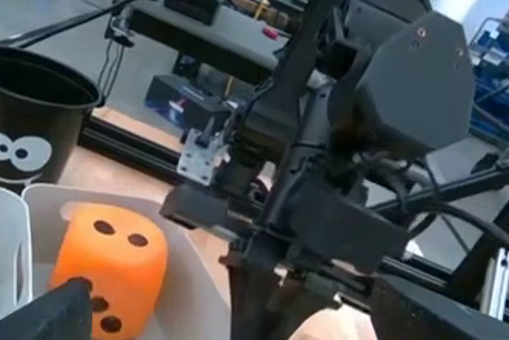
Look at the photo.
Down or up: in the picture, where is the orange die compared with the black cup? down
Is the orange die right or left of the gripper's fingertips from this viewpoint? left
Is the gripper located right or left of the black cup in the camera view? right
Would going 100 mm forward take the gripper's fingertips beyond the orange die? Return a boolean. False
